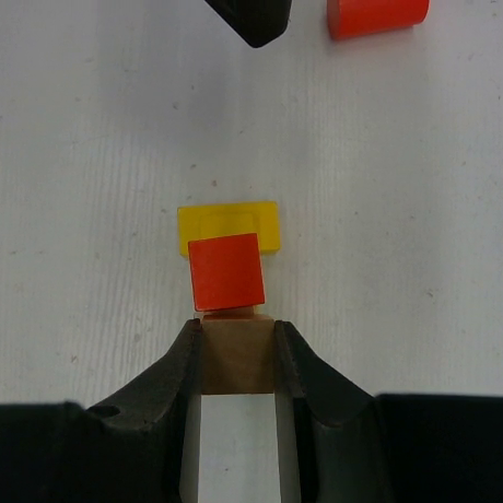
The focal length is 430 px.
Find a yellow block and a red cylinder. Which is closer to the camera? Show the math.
Yellow block: pixel (210, 221), depth ≈ 20.9 cm
Red cylinder: pixel (351, 16), depth ≈ 23.2 cm
Depths: 20.9 < 23.2
Answer: yellow block
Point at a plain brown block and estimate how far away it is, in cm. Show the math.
Location: (236, 343)
Opposite edges: (238, 317), (238, 393)
Size in the image = 393 − 317 = 76 px
Actual size ≈ 2.4 cm
Depth = focal length × actual size / size in the image = 430 × 2.4 / 76 = 13.6 cm
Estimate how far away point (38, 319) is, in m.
0.23
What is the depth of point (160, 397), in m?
0.08
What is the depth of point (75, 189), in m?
0.23
